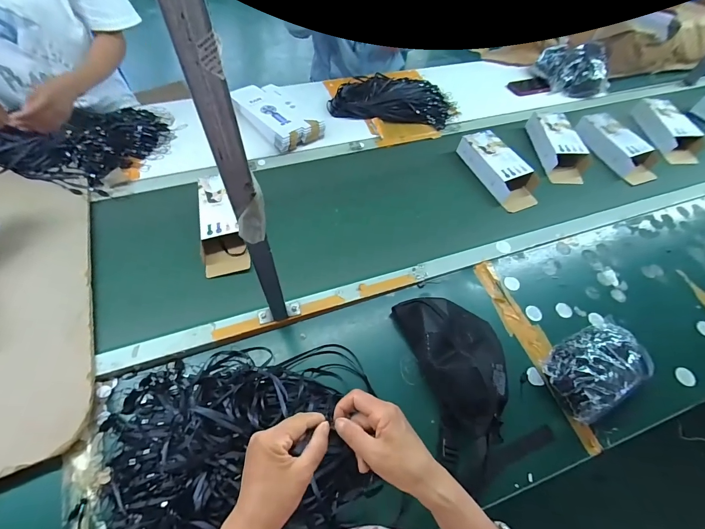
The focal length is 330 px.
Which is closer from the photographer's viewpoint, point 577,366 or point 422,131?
point 577,366

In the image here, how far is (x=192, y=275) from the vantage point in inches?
29.01

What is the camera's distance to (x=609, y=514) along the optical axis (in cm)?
120.3

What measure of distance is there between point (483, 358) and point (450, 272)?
22.3 cm

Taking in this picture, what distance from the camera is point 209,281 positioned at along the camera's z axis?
28.72 inches

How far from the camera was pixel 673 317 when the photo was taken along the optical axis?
72.6cm

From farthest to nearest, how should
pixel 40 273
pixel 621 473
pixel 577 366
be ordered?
1. pixel 621 473
2. pixel 40 273
3. pixel 577 366

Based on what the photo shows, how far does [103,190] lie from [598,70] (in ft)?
5.092

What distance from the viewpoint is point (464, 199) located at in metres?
0.945

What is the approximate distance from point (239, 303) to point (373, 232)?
51.0 cm

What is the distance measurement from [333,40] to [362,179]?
61.5cm

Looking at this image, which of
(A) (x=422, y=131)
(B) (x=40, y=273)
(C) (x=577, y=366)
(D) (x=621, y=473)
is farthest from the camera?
(D) (x=621, y=473)

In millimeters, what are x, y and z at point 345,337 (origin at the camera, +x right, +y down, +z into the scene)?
(-14, 146, 660)

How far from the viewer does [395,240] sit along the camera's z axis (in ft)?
3.441

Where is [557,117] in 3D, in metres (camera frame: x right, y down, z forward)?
(0.623, -0.445, 0.996)

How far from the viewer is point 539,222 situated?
2.811 feet

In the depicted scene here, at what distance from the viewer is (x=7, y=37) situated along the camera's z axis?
0.754 metres

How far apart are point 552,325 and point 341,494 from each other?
51.8 cm

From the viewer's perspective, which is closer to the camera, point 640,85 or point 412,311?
point 412,311

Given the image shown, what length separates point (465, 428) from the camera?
1.755 feet

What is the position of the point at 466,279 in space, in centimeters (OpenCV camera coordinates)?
(25.4, 3.3, 72.8)

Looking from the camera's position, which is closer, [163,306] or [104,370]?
[104,370]

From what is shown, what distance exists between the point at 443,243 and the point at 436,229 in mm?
47
